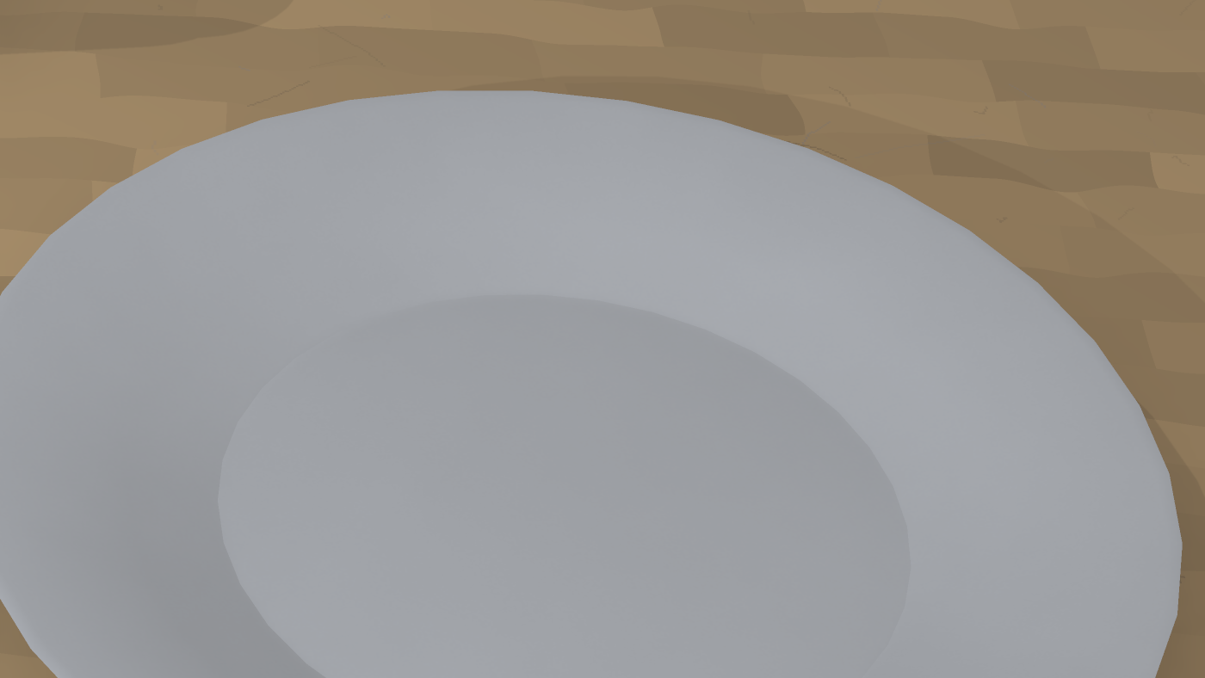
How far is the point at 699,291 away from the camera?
2.716ft

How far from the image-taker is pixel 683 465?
2.574 feet

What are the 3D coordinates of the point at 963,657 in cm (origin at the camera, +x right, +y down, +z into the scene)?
(7.4, 6.5, 74.2)

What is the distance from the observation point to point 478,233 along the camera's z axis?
2.723 feet

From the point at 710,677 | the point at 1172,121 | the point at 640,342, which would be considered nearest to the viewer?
the point at 710,677

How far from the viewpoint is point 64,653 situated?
2.272 feet

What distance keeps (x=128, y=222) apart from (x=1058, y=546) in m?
0.21

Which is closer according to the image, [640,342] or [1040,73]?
[640,342]

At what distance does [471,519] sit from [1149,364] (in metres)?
0.17

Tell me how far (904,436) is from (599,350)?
0.232 ft

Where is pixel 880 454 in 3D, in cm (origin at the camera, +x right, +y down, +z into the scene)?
(6.1, 2.5, 79.5)

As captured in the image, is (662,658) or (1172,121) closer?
(662,658)

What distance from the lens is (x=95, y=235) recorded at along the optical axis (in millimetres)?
793

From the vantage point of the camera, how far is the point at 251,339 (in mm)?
794

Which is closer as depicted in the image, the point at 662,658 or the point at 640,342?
the point at 662,658

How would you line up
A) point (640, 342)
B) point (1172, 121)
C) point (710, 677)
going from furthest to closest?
point (1172, 121), point (640, 342), point (710, 677)

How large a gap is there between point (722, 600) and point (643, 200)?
0.408 feet

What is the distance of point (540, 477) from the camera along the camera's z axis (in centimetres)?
77.5

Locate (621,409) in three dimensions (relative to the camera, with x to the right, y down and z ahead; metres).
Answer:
(0.004, 0.015, 0.796)

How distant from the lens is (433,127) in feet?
2.76

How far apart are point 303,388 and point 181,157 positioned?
0.07m

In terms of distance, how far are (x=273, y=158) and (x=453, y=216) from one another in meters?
0.04

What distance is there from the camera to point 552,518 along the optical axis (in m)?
0.77
